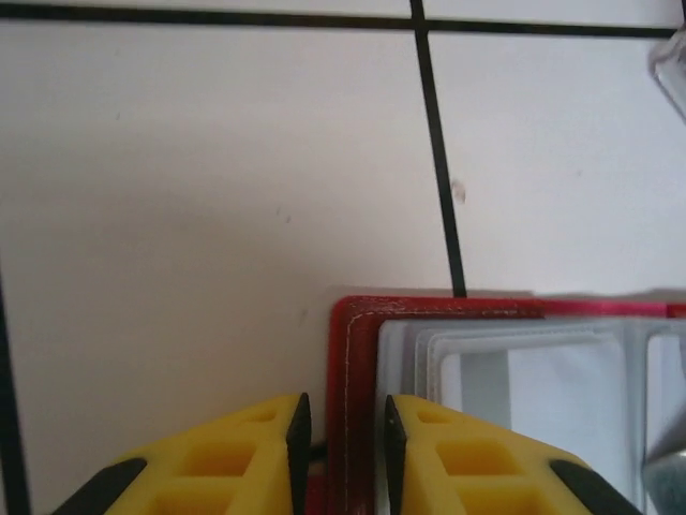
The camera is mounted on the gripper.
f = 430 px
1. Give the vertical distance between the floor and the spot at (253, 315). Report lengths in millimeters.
0
